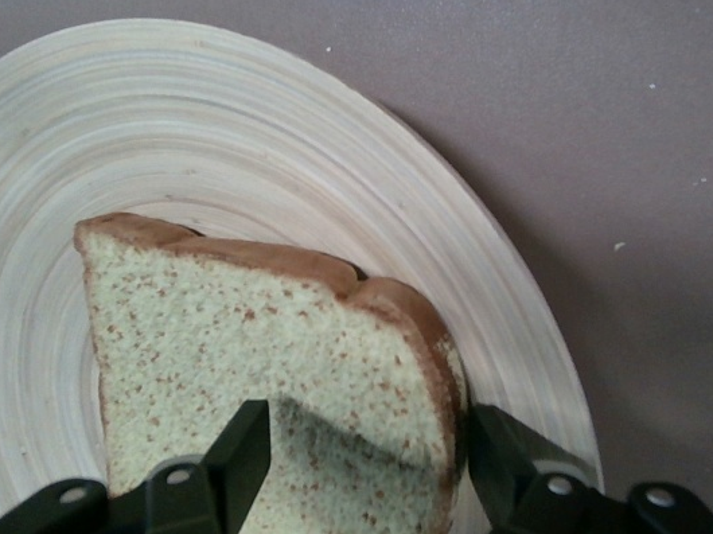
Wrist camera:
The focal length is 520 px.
tool tip to the plate near (199, 127), distance please
Report lengths in cm. Format: JSON Answer: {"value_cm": 10.9}
Determine whether the bread near (209, 324) is within 3 centimetres of the end-effector fingertips. Format: JSON Answer: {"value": false}
